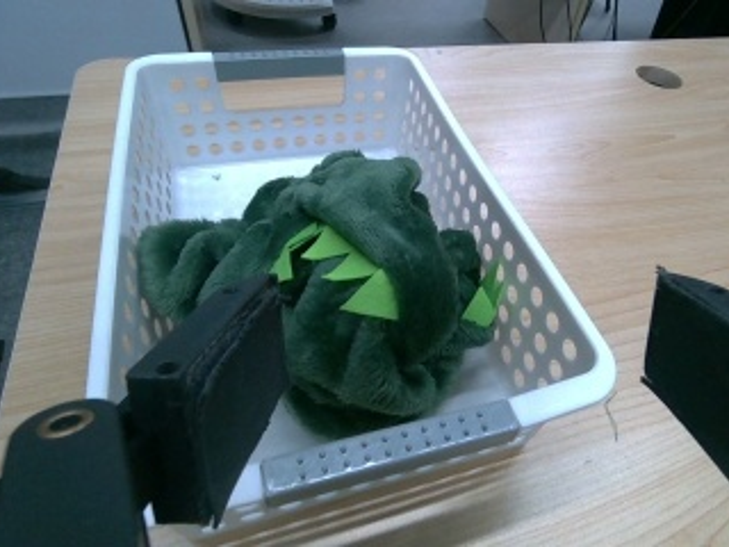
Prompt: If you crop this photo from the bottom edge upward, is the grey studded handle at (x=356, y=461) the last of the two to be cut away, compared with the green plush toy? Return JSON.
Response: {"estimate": "no"}

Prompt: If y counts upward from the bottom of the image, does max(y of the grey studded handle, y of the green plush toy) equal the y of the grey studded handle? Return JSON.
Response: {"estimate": "no"}

